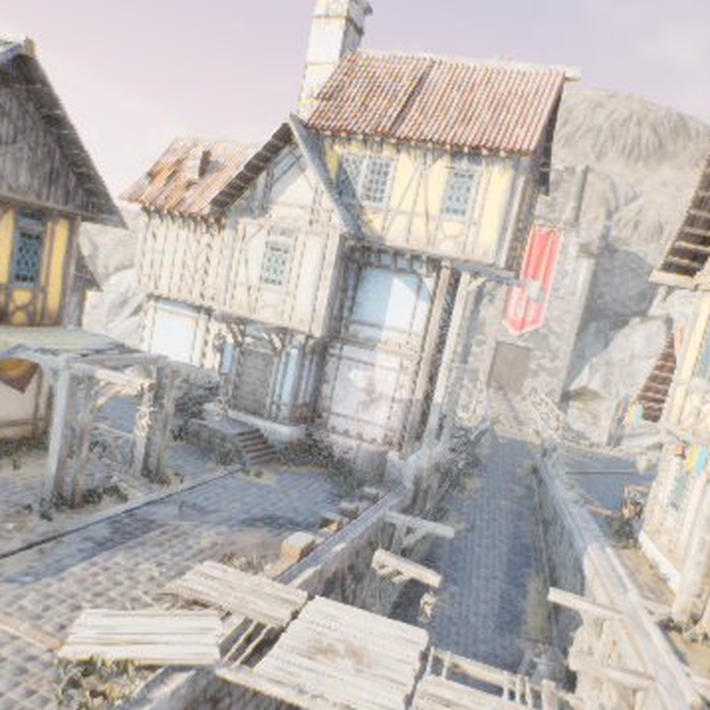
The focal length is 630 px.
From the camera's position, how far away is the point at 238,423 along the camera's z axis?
1987 cm

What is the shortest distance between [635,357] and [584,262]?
863 centimetres

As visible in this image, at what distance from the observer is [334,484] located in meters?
17.8

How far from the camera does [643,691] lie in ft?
33.9

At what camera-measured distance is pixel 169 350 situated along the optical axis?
2364cm

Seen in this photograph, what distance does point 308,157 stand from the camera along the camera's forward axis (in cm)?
1854

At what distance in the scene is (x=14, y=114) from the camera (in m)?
13.7

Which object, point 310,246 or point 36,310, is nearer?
point 36,310

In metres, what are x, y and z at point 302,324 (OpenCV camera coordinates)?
(-1.58, -0.87, 19.26)

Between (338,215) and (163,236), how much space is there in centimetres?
801

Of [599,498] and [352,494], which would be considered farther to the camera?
[599,498]

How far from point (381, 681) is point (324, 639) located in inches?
45.0

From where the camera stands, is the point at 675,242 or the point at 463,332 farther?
the point at 463,332

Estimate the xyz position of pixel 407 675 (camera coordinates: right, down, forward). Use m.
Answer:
(0.76, 4.63, 8.85)

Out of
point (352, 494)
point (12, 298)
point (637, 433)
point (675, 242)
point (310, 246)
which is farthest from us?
point (637, 433)

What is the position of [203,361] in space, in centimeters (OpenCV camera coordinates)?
(-546, 31, 2294)

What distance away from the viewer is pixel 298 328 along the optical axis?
63.2 feet

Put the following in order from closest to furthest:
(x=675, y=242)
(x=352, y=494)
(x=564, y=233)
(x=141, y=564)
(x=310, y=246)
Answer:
(x=141, y=564) < (x=675, y=242) < (x=352, y=494) < (x=310, y=246) < (x=564, y=233)

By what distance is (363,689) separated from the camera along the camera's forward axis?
27.3ft

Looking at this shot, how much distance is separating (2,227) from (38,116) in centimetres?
253

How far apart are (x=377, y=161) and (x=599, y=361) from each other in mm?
38569

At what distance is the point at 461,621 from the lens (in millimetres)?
17808

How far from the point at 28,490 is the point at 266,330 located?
7737mm
